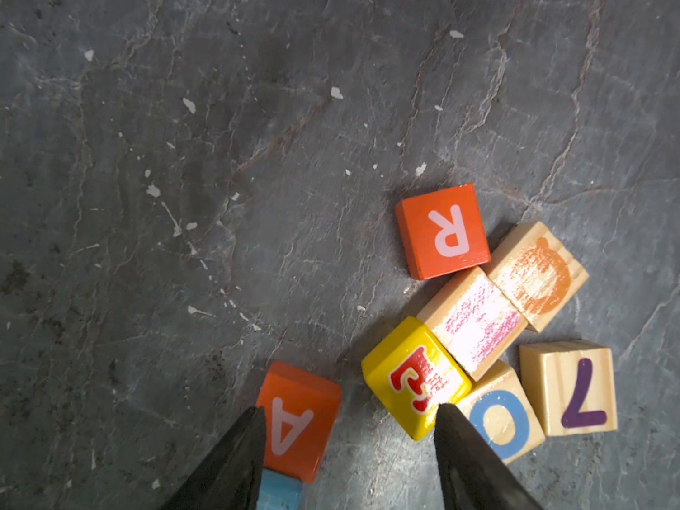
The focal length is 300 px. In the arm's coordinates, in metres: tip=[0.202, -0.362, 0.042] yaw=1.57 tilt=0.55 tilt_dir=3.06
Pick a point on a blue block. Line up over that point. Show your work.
Blue block: pixel (278, 505)
Spot straight below the gripper: (348, 392)
Gap right in the image ≈ -0.025 m
Gap up in the image ≈ -0.030 m
Image right, in the arm's axes = (cos(yaw), sin(yaw)) = (cos(1.57), sin(1.57)) = (0.001, 1.000)
Image up, in the arm's axes = (-sin(yaw), cos(yaw)) = (-1.000, 0.001)
Move = gap right × image right + gap up × image up = -0.025 × (0.001, 1.000) + (-0.030) × (-1.000, 0.001) = (0.030, -0.025) m
Target = tip + move = (0.202, -0.362) + (0.030, -0.025) = (0.232, -0.387) m
Length of the move = √(0.030² + (-0.025)²) = 0.039 m
Lined up to begin with (within 0.02 m)? 0.039 ≥ 0.02, so no
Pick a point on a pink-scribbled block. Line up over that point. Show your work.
Pink-scribbled block: pixel (474, 322)
Spot straight below the gripper: (348, 392)
Gap right in the image ≈ 0.047 m
Gap up in the image ≈ 0.028 m
Image right, in the arm's axes = (cos(yaw), sin(yaw)) = (cos(1.57), sin(1.57)) = (0.001, 1.000)
Image up, in the arm's axes = (-sin(yaw), cos(yaw)) = (-1.000, 0.001)
Move = gap right × image right + gap up × image up = 0.047 × (0.001, 1.000) + 0.028 × (-1.000, 0.001) = (-0.028, 0.047) m
Target = tip + move = (0.202, -0.362) + (-0.028, 0.047) = (0.174, -0.315) m
Length of the move = √((-0.028)² + 0.047²) = 0.055 m
Lined up to begin with (within 0.02 m)? 0.055 ≥ 0.02, so no
